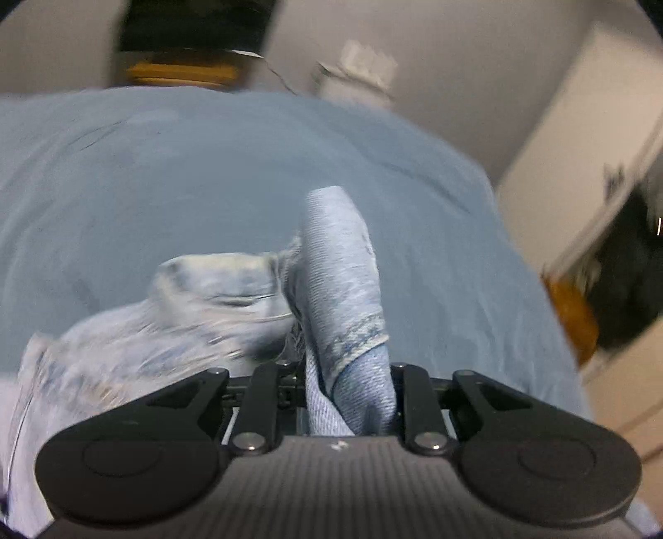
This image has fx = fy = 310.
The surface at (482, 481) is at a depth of 1.8 inches.
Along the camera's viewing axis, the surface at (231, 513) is 1.6 inches out.
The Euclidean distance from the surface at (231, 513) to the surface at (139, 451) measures 1.0 inches.
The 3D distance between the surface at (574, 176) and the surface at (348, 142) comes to 88.8 inches.
